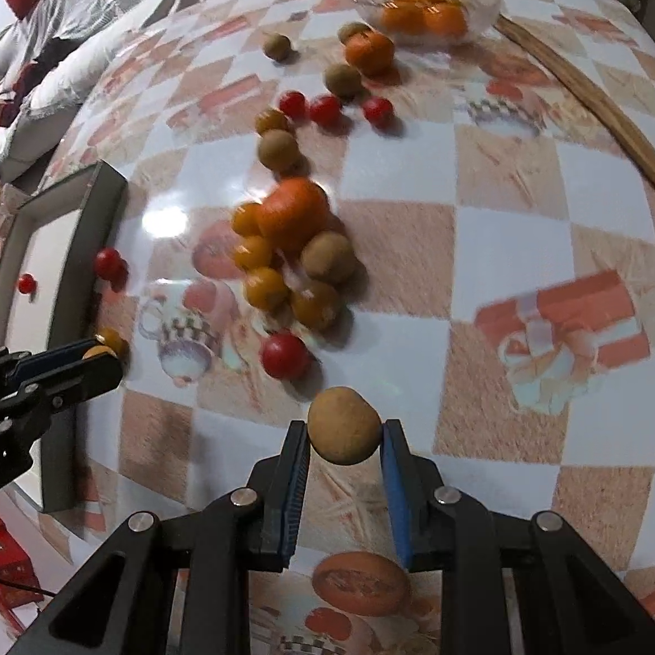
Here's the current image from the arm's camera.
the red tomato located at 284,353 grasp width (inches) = 0.9
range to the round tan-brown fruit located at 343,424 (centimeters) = 10.8
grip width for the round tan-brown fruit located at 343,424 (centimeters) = 2.6
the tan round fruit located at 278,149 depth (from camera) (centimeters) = 17.5
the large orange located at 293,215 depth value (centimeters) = 15.3
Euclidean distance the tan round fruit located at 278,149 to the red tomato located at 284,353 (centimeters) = 12.1
